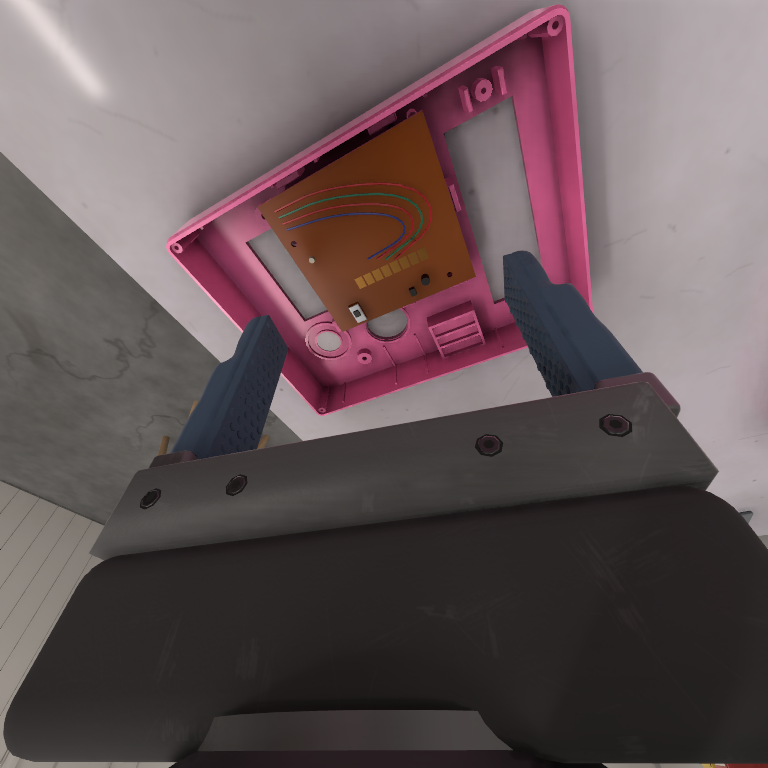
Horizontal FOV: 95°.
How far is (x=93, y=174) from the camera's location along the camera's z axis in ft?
0.547

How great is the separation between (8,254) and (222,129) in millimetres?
1269

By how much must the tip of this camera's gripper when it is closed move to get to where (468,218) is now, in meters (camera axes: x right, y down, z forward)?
(0.042, -0.050, 0.027)

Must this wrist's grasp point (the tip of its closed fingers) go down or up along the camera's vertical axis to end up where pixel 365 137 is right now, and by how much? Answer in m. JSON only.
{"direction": "up", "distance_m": 0.075}

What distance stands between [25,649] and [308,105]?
2.588 metres

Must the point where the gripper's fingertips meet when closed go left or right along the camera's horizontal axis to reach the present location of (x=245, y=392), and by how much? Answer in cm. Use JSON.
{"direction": "left", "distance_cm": 4.9}

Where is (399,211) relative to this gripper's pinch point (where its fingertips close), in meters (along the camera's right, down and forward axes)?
(0.007, -0.045, 0.010)

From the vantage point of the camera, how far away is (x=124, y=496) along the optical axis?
0.078 metres

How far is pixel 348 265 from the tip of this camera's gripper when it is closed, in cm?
4.3

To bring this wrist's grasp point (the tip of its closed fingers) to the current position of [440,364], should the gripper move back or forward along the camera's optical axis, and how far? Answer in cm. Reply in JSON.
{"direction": "forward", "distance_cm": 7.5}

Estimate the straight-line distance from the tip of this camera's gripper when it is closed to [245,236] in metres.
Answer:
0.091

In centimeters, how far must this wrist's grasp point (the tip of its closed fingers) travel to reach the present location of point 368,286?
4.1

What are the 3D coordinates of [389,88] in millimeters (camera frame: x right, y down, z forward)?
(2, -122, 145)

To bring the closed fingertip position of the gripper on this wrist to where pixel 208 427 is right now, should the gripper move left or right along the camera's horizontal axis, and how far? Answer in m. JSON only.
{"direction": "left", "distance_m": 0.054}

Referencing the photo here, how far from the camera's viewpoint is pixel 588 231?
18.5 centimetres

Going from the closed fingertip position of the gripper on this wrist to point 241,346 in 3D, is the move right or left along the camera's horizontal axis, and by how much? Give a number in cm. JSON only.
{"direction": "left", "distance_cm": 5.6}

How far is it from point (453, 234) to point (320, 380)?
13.6 centimetres

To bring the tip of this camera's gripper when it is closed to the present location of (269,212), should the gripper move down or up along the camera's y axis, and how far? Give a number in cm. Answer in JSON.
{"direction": "up", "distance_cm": 4.5}

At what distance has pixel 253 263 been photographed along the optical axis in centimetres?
19.4

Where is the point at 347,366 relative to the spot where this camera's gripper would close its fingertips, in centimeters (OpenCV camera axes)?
(-2.6, 2.1, 9.5)
